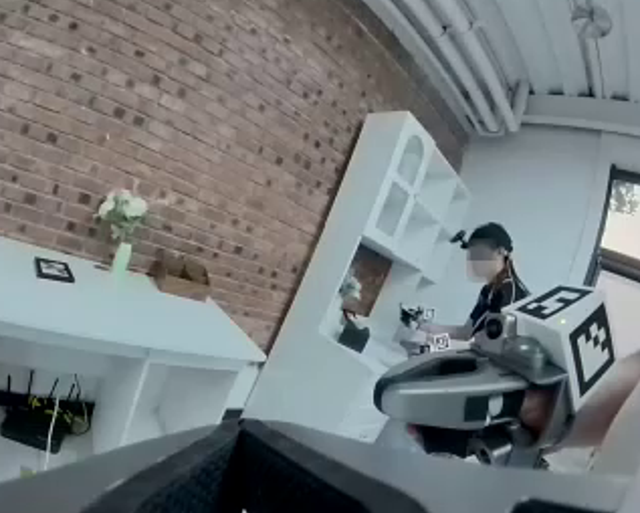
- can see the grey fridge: 0.
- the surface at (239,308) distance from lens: 149.2 cm.
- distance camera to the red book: Not in view.
